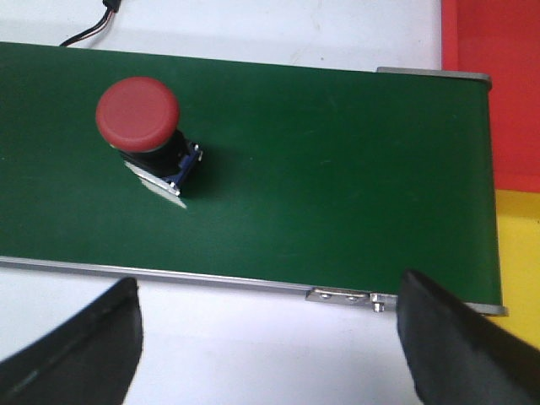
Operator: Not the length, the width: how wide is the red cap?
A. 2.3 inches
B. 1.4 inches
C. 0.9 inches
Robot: B
